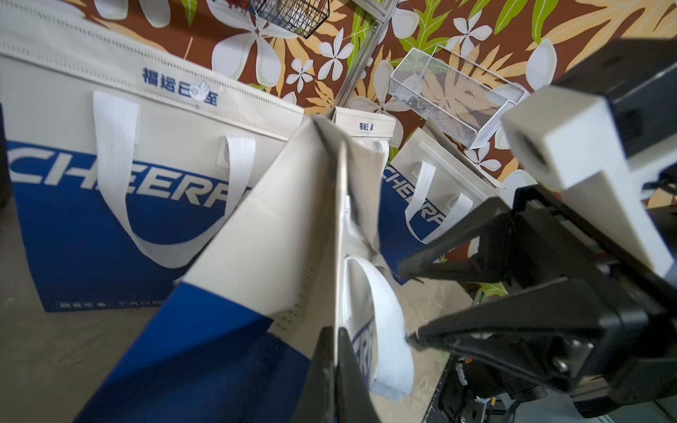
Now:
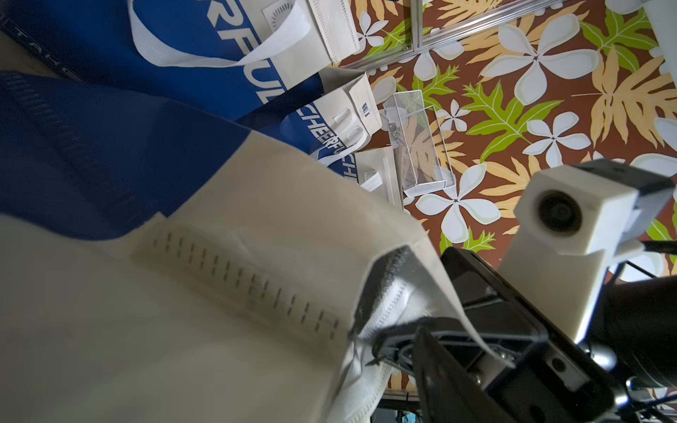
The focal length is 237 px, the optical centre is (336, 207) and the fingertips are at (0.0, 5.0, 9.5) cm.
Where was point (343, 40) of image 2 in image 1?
[284, 119]
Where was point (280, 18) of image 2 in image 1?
[229, 156]
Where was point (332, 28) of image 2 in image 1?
[270, 121]
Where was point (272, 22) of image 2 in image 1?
[227, 163]
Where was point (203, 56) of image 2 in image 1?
[207, 228]
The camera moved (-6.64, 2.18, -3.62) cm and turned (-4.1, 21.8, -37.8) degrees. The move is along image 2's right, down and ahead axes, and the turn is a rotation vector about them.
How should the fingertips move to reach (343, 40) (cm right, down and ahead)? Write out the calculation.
In image 1: (284, 119)
Lens distortion: small
Without the rotation = (284, 119) rotated by (4.1, -21.8, 37.8) degrees = (267, 42)
Disparity in x = 267 - 343 = -76 px
Pixels from centre = 267 - 336 = -69 px
Depth = (focal length * move right - pixels from centre * move ahead) / disparity = (237 * (-6.64) - (-69) * (-3.62)) / (-76) = (-1573.68 - 249.78) / (-76) = -1823.46 / (-76) = 24.0 cm
Right of the camera: about 0.8 cm
Down from the camera: about -15.9 cm
Offset = (right, down, depth) - fingertips = (0.8, -15.9, 24.0) - (0.0, 5.0, 9.5) = (0.8, -20.9, 14.5) cm
Would the fingertips close on that exact spot? no
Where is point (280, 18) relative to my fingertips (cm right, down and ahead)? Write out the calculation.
In image 1: (229, 156)
Lens distortion: small
Without the rotation = (229, 156) rotated by (4.1, -21.8, 37.8) degrees = (178, 18)
Disparity in x = 178 - 280 = -102 px
Pixels from centre = 178 - 336 = -158 px
Depth = (focal length * move right - pixels from centre * move ahead) / disparity = (237 * (-6.64) - (-158) * (-3.62)) / (-102) = (-1573.68 - 571.96) / (-102) = -2145.64 / (-102) = 21.0 cm
Right of the camera: about -4.9 cm
Down from the camera: about -15.7 cm
Offset = (right, down, depth) - fingertips = (-4.9, -15.7, 21.0) - (0.0, 5.0, 9.5) = (-4.9, -20.7, 11.5) cm
Would the fingertips close on that exact spot? no
